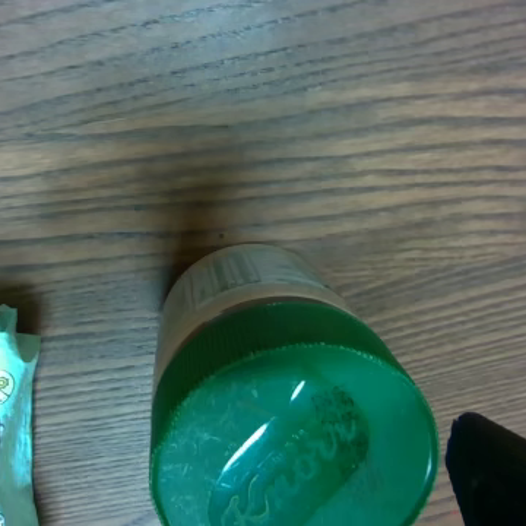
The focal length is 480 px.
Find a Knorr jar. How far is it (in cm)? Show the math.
Position in the image: (294, 440)
Opposite edges: (155, 385), (414, 385)
Span in the image = 414 − 155 = 259 px
Physical span ≈ 5.9 cm
Distance from the camera = focal length × physical span ÷ span in the image = 480 × 5.9 ÷ 259 = 10.9 cm
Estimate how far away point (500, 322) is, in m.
0.196
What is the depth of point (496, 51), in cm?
16.7
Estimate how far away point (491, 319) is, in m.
0.196
